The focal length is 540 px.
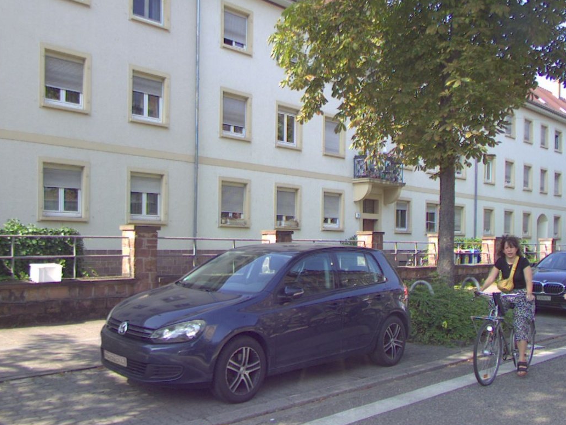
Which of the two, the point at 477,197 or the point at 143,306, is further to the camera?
the point at 477,197

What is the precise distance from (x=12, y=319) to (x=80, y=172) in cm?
802

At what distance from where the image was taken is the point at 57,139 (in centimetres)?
1465

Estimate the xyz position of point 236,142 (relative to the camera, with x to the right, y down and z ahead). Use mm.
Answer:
(-1694, -2378, 19351)

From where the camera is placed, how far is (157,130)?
17.0 meters

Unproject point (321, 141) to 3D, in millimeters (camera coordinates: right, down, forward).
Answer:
(1495, -2759, 22640)

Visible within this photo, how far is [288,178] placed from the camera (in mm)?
21232

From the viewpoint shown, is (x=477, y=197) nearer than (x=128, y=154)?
No

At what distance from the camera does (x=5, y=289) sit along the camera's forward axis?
7934 mm

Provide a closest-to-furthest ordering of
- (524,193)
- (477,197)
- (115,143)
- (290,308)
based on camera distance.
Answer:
1. (290,308)
2. (115,143)
3. (477,197)
4. (524,193)

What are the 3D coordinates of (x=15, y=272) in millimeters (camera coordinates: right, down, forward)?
(-4463, 943, 8619)

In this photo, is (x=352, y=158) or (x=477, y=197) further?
(x=477, y=197)

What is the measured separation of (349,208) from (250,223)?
5.79m

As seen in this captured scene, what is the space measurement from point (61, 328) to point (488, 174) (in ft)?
98.8

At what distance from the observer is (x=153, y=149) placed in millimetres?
16879

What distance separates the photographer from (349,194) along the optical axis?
2392 cm

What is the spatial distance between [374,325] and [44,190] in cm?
1150

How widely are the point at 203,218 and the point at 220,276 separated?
1238 centimetres

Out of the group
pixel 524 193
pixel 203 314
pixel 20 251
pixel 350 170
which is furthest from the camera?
pixel 524 193

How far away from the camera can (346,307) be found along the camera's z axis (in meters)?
6.23

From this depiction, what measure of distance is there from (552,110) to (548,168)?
374 centimetres

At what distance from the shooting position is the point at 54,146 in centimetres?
1459

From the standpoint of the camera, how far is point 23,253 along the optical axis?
8654 mm
